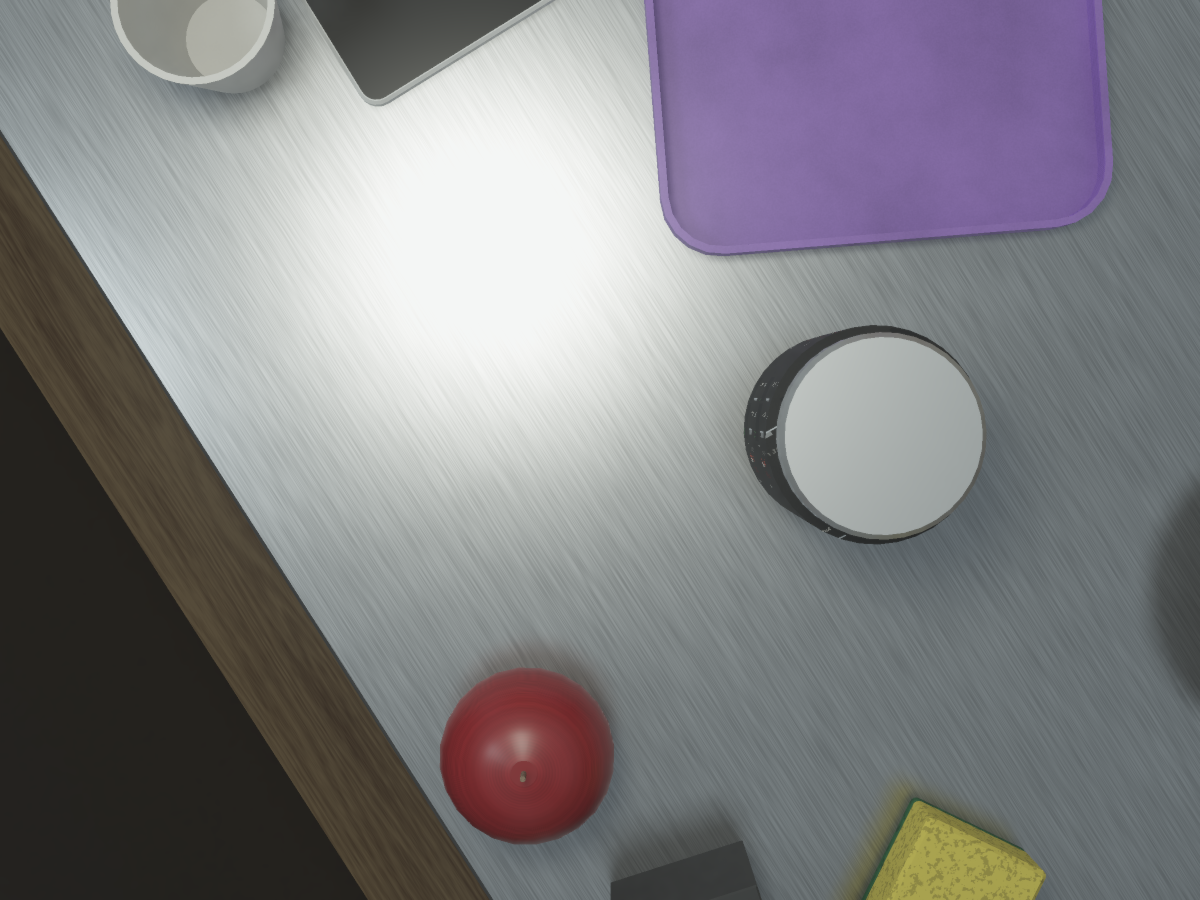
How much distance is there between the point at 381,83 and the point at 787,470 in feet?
0.898

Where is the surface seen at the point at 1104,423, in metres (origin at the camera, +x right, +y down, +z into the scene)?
(0.238, -0.012, 0.789)

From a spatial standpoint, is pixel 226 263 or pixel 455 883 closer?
pixel 226 263

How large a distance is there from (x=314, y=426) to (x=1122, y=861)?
435 millimetres

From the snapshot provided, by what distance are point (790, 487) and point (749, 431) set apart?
0.083m

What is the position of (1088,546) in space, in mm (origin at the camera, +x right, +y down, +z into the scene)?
(231, 46, 791)

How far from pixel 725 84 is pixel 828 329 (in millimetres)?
124

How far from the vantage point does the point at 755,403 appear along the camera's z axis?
2.440 feet

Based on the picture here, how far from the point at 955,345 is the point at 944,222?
5.8 cm

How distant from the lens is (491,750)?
2.373ft

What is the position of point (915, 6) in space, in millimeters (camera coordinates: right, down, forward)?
(147, -206, 780)

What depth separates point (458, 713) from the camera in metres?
0.743

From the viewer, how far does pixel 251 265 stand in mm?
786

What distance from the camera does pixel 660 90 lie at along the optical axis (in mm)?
781

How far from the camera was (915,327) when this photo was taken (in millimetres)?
788

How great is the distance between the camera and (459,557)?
0.791 m

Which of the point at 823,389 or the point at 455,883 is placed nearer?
the point at 823,389

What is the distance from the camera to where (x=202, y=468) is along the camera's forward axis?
1.666m

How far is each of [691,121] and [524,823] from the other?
0.329 meters

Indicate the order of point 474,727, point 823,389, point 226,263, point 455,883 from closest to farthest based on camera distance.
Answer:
point 823,389, point 474,727, point 226,263, point 455,883

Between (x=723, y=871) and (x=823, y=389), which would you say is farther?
(x=723, y=871)

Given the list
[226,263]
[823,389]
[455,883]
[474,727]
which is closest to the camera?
[823,389]

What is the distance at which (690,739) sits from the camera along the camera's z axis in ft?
2.605
